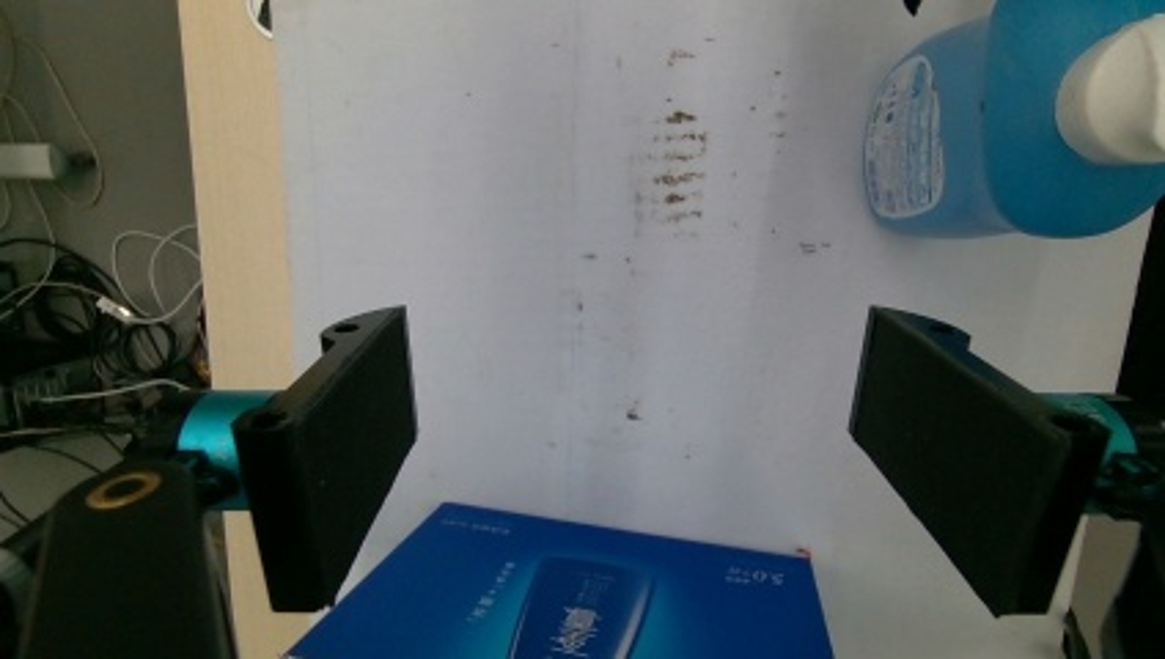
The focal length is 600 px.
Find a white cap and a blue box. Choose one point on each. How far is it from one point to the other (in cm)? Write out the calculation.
White cap: pixel (1111, 102), depth ≈ 13.6 cm
Blue box: pixel (504, 583), depth ≈ 33.0 cm
Gap in the image plane ≈ 25.4 cm
Depth gap = 33.0 − 13.6 = 19.4 cm
Total distance = √(gap in the image plane² + depth gap²) = √(25.4² + 19.4²) = 32.0 cm
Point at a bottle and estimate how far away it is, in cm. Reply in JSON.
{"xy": [1018, 122], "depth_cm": 16.3}
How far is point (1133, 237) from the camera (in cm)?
30.1
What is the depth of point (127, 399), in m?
1.31
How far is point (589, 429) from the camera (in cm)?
38.5
